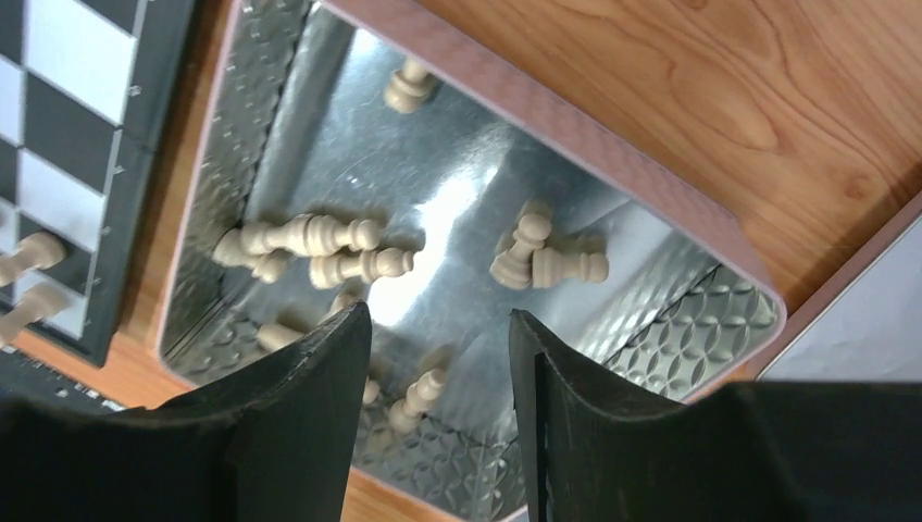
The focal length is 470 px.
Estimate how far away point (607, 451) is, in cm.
5.0
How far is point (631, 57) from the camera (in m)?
0.14
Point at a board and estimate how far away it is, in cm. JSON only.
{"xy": [90, 51], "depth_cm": 15.7}
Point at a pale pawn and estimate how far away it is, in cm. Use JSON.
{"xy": [555, 266], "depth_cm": 17.2}
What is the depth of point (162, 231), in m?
0.22
